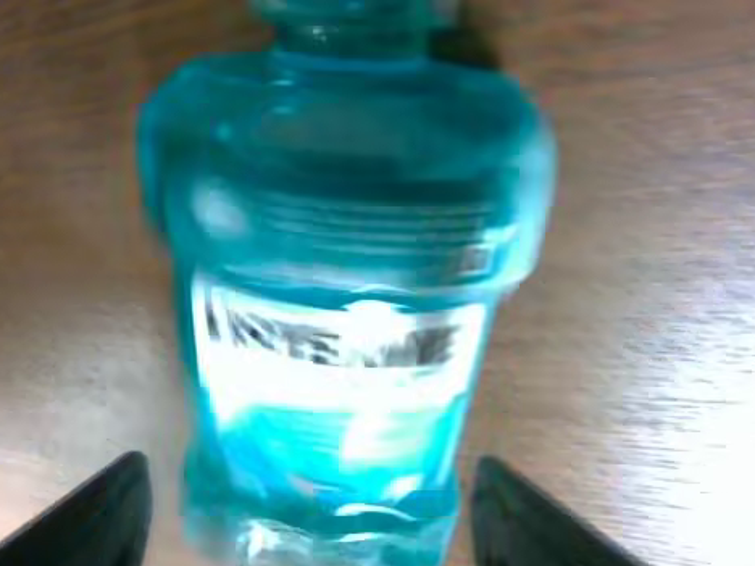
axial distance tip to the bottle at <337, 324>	1.1 cm
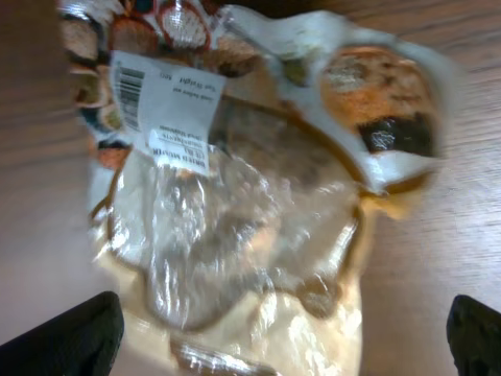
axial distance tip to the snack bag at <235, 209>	4.9 cm
